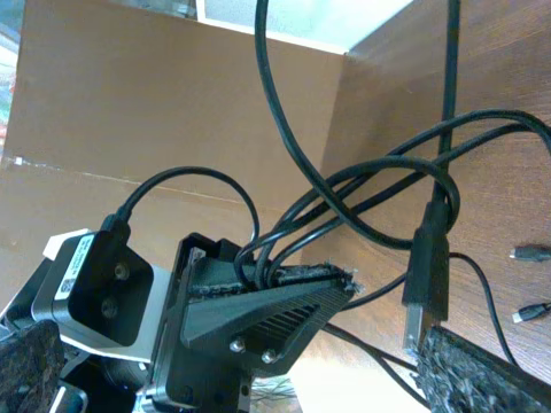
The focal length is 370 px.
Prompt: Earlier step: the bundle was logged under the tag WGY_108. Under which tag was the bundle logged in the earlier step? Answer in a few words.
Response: Tag WGY_108

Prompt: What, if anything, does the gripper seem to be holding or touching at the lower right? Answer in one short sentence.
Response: The rough dark pad there seems to be touching the metal end of a black plug.

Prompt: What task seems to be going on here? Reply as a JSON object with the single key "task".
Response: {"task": "handling cables"}

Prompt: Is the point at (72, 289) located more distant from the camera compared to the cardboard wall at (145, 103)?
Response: no

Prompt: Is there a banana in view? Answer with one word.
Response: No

